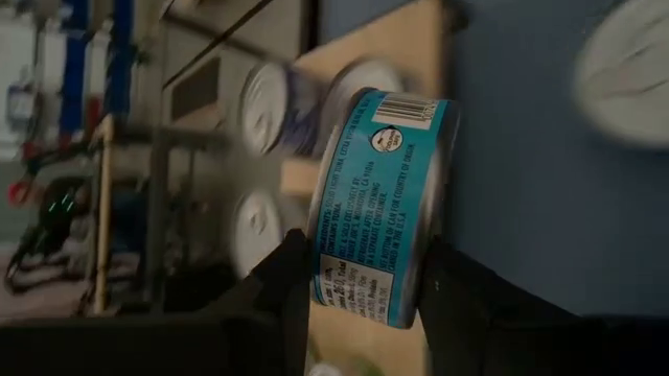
**Along the viewing direction, how far away is the teal-labelled tin seen at (382, 209) in m?**
~0.09 m.

**distance camera the point at (183, 147)
Answer in m.**
~2.66 m.

**please estimate depth for the point at (144, 207)
Answer in m.**
~2.46 m.

**In this picture, how far from the camera is the point at (74, 73) in m?**
~3.31 m.

**Tell me the distance from the camera to the point at (128, 307). Answer in m.**
~2.29 m.

**What distance is the point at (569, 241) from the camera at in m?**
~0.21 m.

**What distance is there between the point at (569, 241) and the teal-labelled tin seen at (382, 209) in m?**
~0.18 m.

**So how far away from us is the point at (198, 191) in this picture in m?**
~2.89 m.

